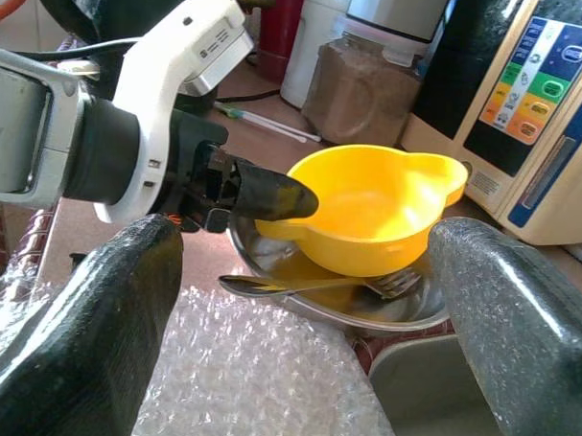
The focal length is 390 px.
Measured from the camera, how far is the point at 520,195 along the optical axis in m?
0.360

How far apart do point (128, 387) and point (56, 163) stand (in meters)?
0.119

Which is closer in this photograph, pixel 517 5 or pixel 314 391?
pixel 314 391

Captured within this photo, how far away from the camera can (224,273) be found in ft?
0.761

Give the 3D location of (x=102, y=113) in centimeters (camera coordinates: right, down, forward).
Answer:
(-8.1, -4.5, 16.3)

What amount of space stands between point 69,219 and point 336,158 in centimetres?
19.5

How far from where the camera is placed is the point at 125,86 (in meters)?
0.192

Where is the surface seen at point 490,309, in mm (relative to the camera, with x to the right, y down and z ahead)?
(38, 18, 73)

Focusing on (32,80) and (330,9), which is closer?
(32,80)

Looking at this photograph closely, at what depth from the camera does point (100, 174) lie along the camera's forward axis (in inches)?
6.52

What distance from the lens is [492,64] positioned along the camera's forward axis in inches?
15.21

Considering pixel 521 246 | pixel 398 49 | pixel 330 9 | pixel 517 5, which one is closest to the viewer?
pixel 521 246

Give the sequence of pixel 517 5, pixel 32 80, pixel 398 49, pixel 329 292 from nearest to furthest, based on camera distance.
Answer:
pixel 32 80
pixel 329 292
pixel 517 5
pixel 398 49

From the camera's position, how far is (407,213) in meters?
0.264

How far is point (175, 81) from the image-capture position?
0.585 ft

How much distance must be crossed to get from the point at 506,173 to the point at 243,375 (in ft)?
1.087

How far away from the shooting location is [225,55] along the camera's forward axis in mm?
193

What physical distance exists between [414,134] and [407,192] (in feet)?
0.803

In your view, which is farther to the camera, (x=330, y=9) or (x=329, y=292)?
(x=330, y=9)

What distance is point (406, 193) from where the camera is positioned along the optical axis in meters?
0.275

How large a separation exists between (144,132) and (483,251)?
15.0cm

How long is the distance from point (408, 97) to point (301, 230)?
308mm

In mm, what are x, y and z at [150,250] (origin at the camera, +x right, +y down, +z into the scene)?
(-29, 7, 78)
